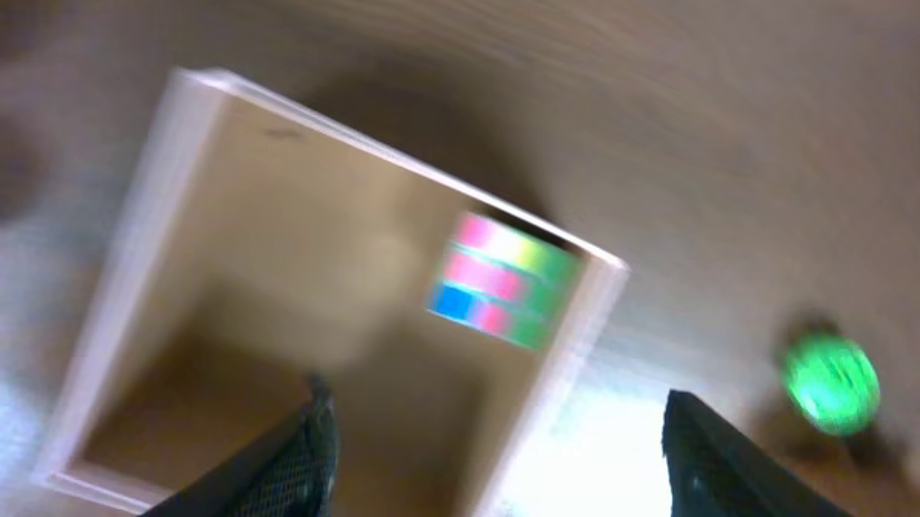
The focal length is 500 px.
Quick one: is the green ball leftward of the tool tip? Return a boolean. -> false
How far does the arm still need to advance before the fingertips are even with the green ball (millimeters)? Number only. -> 189
